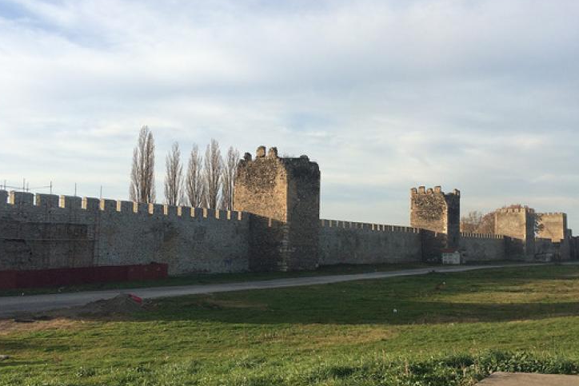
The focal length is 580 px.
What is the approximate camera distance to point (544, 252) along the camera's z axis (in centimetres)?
6602

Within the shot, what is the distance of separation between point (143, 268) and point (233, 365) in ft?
58.0

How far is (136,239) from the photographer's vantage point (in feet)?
79.3

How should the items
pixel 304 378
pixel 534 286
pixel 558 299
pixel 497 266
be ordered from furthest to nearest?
pixel 497 266, pixel 534 286, pixel 558 299, pixel 304 378

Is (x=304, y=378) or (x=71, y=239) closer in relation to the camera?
(x=304, y=378)

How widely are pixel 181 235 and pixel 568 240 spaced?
61.4 meters

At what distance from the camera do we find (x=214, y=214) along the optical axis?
93.5 feet

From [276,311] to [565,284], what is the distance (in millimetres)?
15770

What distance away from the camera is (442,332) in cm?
1145

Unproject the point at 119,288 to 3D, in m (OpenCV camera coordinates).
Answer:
(-6.11, 3.43, 21.11)

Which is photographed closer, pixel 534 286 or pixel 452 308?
pixel 452 308

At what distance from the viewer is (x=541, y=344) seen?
30.2 ft

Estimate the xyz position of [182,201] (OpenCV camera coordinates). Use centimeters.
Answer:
(-725, 61, 3986)

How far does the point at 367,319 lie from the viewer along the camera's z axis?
14.0 meters

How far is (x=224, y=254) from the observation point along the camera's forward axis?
28.7 m

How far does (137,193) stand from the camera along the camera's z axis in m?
36.4

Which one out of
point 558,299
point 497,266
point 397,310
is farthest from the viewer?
point 497,266

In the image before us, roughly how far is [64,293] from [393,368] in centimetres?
1613

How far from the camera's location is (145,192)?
36442 mm

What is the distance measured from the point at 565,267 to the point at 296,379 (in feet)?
145

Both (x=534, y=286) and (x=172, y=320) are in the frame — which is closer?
(x=172, y=320)

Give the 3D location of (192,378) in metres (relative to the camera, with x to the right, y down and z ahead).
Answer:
(-1.01, 1.93, 6.04)

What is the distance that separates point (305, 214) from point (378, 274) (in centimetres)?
502
